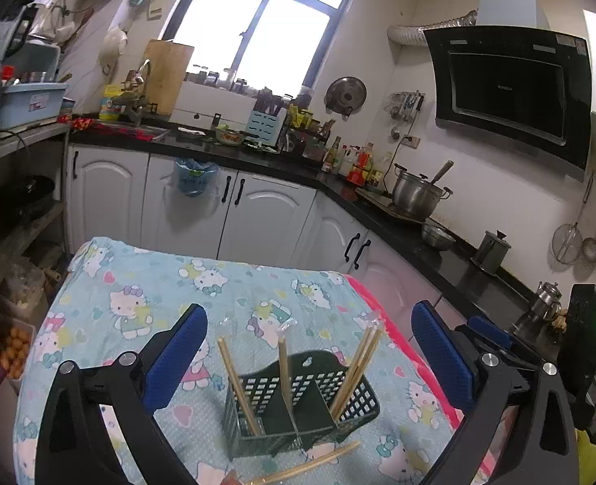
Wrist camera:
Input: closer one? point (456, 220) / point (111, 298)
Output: point (111, 298)
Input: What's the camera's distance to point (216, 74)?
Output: approximately 1263 millimeters
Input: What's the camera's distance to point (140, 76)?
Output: approximately 804 millimeters
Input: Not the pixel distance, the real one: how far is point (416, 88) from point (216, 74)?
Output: approximately 1330 millimeters
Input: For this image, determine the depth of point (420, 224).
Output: approximately 948 millimeters
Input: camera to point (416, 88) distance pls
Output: approximately 1342 millimeters
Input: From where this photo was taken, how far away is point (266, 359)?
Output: approximately 401 millimeters
